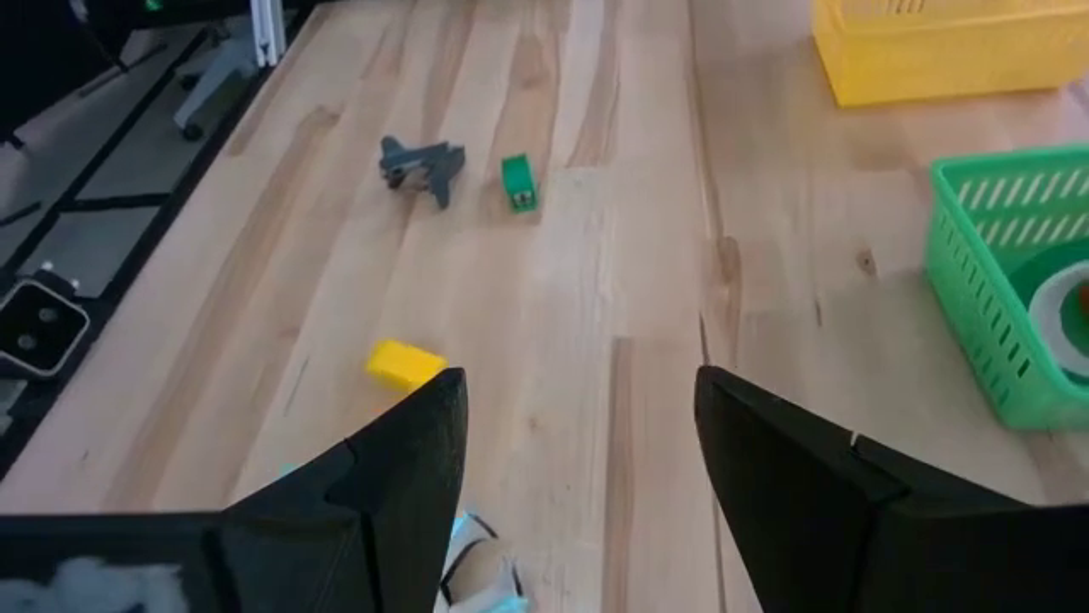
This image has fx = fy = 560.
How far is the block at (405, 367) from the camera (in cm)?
26.1
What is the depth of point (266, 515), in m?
0.055
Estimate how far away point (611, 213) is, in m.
0.328
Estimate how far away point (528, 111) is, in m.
0.402
